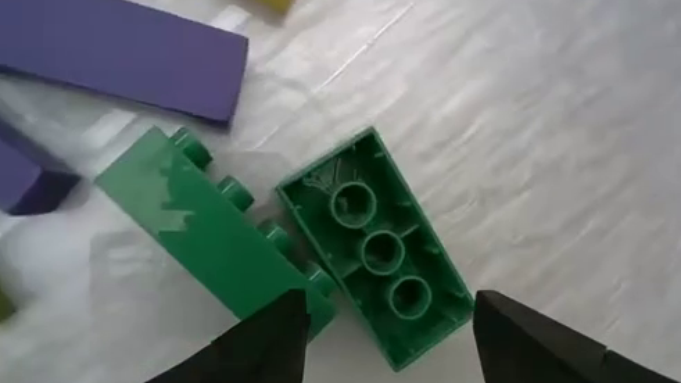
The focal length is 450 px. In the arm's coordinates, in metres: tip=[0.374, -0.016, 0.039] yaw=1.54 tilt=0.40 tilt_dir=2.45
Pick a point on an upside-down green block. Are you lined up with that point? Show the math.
Upside-down green block: pixel (375, 251)
Spot straight below the gripper: (353, 298)
Gap right in the image ≈ 0.008 m
Gap up in the image ≈ 0.013 m
Image right, in the arm's axes = (cos(yaw), sin(yaw)) = (cos(1.54), sin(1.54)) = (0.031, 1.000)
Image up, in the arm's axes = (-sin(yaw), cos(yaw)) = (-1.000, 0.031)
Move = gap right × image right + gap up × image up = 0.008 × (0.031, 1.000) + 0.013 × (-1.000, 0.031) = (-0.013, 0.008) m
Target = tip + move = (0.374, -0.016) + (-0.013, 0.008) = (0.361, -0.008) m
Distance to move = √((-0.013)² + 0.008²) = 0.015 m
Lined up (within 0.02 m)? 0.015 < 0.02, so yes
